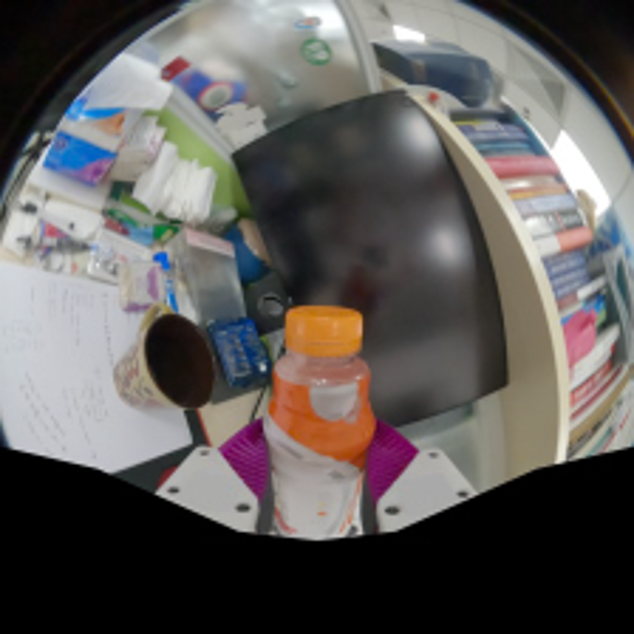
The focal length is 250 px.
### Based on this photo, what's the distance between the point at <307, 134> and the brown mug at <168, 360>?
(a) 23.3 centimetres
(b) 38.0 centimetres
b

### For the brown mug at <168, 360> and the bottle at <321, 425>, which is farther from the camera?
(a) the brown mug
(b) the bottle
a

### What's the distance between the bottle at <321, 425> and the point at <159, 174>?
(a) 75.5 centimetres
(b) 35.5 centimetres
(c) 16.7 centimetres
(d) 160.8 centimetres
b

